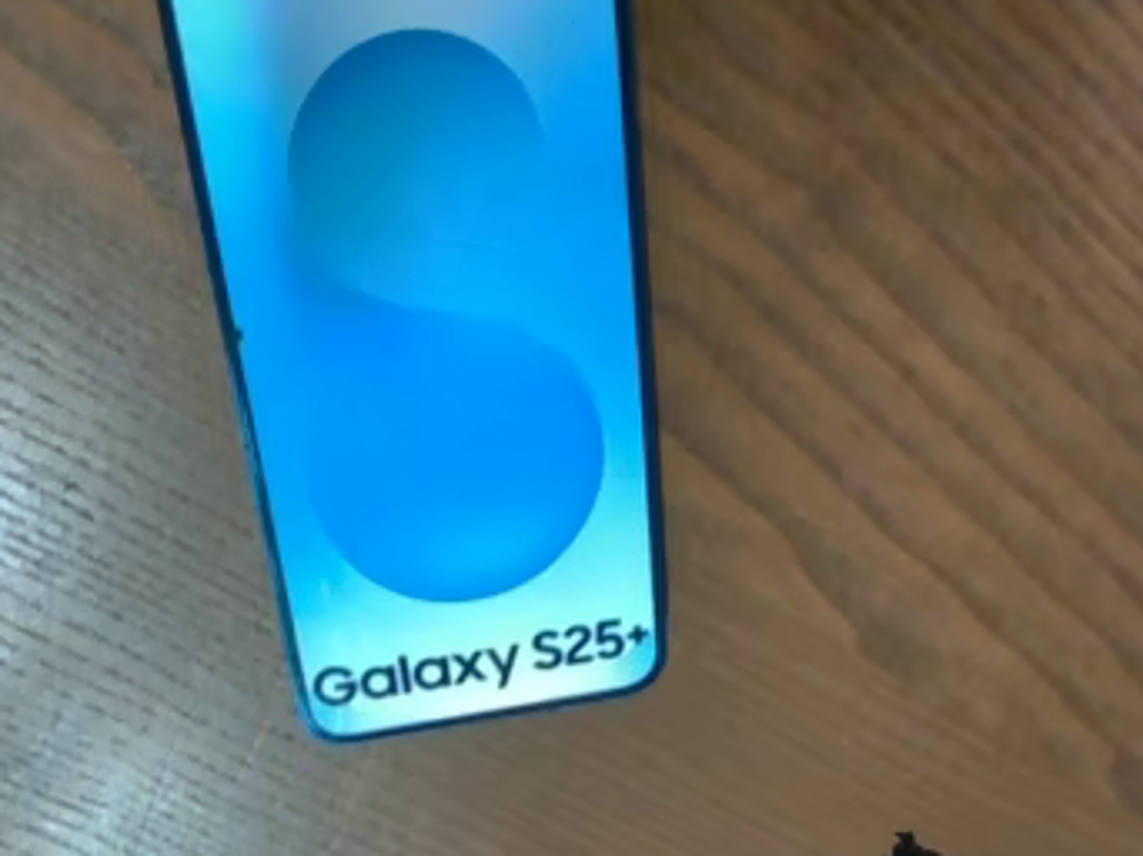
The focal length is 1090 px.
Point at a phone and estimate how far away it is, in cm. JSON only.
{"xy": [402, 68], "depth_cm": 17.6}
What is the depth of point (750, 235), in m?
0.202
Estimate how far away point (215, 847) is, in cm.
23.4
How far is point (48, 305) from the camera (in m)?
0.191
